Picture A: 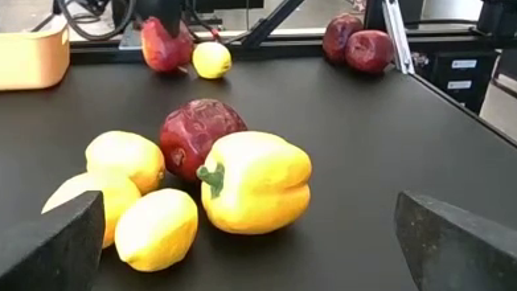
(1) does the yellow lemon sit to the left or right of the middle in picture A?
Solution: left
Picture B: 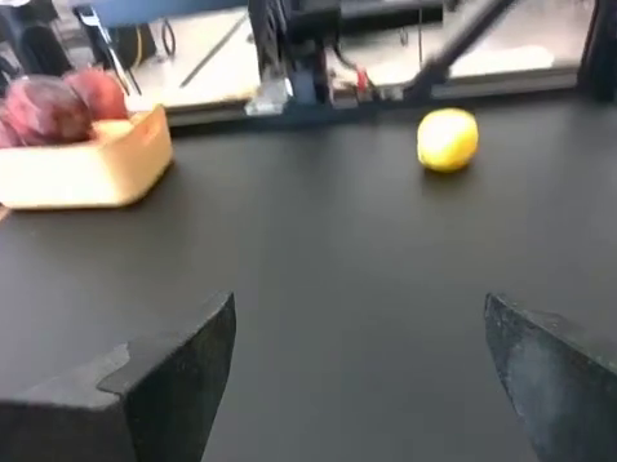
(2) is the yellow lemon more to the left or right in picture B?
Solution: right
